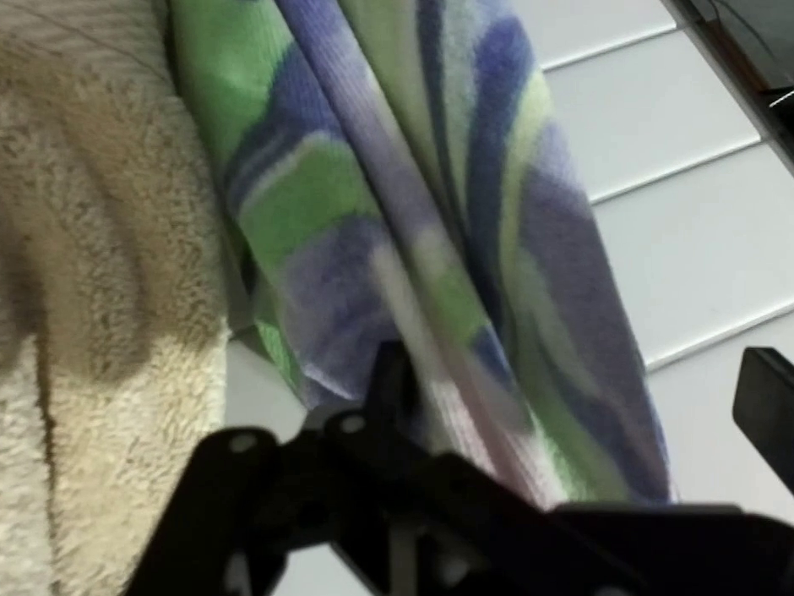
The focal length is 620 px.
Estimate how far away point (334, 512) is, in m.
0.113
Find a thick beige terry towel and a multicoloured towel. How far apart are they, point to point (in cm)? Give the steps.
Thick beige terry towel: at (73, 309), depth ≈ 14.6 cm
Multicoloured towel: at (407, 204), depth ≈ 14.9 cm
Gap in the image plane ≈ 8.2 cm
Depth gap = 14.9 - 14.6 = 0.3 cm
Straight-line distance = √(gap in the image plane² + depth gap²) = √(8.2² + 0.3²) = 8.2 cm
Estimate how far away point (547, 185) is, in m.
0.142
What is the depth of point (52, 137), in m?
0.147
